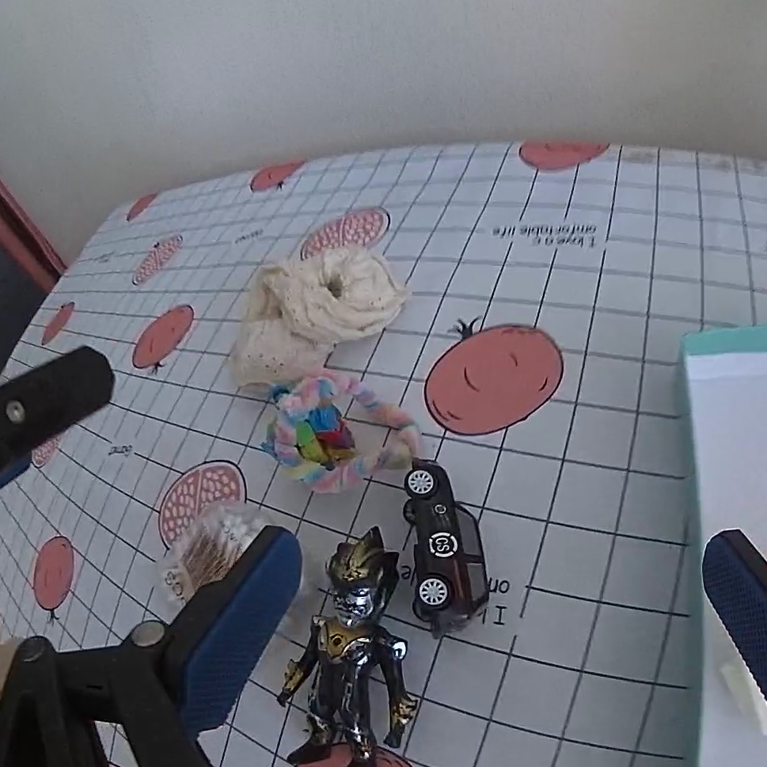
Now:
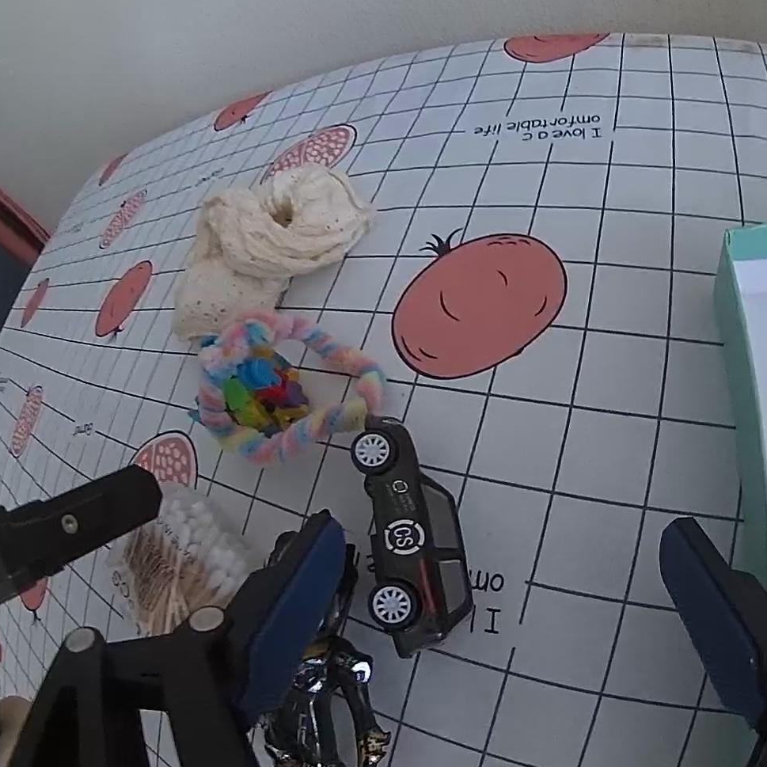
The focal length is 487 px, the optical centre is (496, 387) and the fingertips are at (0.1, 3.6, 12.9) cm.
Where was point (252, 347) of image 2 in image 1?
[321, 399]
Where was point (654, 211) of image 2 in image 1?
[634, 312]
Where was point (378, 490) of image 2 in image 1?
[423, 511]
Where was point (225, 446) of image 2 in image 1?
[286, 476]
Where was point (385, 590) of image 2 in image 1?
[428, 581]
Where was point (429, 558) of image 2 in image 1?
[460, 561]
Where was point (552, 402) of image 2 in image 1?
[549, 456]
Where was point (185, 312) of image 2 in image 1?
[247, 361]
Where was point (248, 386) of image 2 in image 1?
[315, 429]
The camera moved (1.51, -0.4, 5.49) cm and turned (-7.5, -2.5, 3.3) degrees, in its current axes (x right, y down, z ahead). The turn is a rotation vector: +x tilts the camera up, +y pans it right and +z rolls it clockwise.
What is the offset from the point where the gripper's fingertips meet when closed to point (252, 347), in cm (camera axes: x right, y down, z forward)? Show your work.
In image 1: (321, 399)
Lens distortion: too large to triangulate
Estimated depth ≈ 14.9 cm
Right of the camera ≈ -8.2 cm
Down from the camera ≈ -1.3 cm
Offset = (right, down, depth) - fingertips = (-8.2, -1.3, 14.9) - (0.1, 3.6, 12.9) = (-8.3, -4.9, 2.0) cm
Between the fingers? no
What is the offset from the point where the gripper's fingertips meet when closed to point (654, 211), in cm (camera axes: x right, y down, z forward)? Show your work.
In image 1: (634, 312)
Lens distortion: too large to triangulate
Estimated depth ≈ 17.9 cm
Right of the camera ≈ 6.3 cm
Down from the camera ≈ -7.0 cm
Offset = (right, down, depth) - fingertips = (6.3, -7.0, 17.9) - (0.1, 3.6, 12.9) = (6.2, -10.6, 5.0) cm
Between the fingers? no
